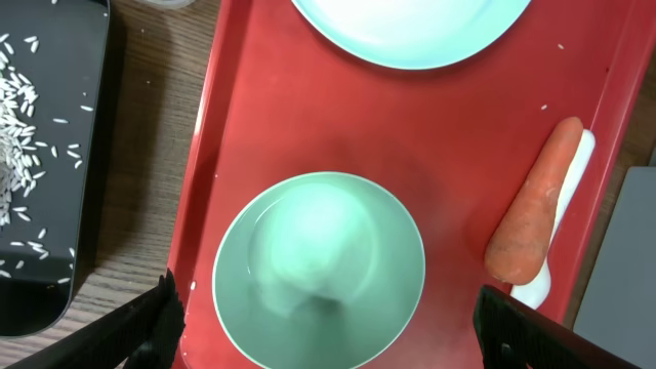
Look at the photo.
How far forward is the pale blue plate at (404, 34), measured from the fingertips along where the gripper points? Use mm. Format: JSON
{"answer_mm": 169}

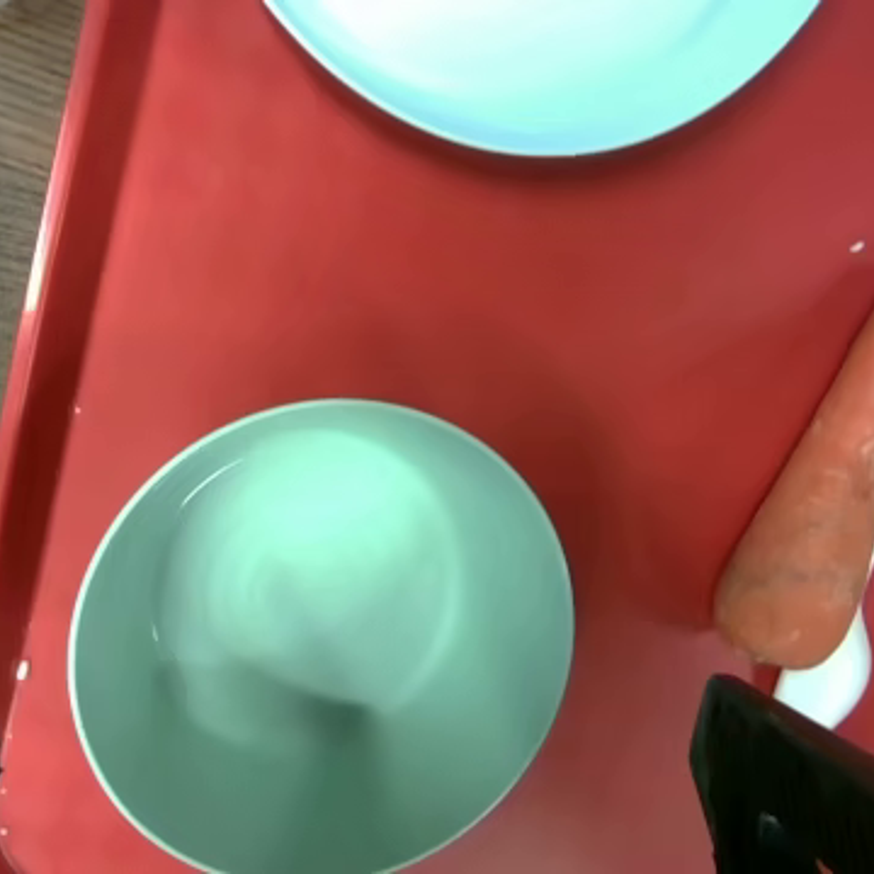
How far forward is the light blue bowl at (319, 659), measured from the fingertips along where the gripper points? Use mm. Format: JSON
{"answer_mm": 108}

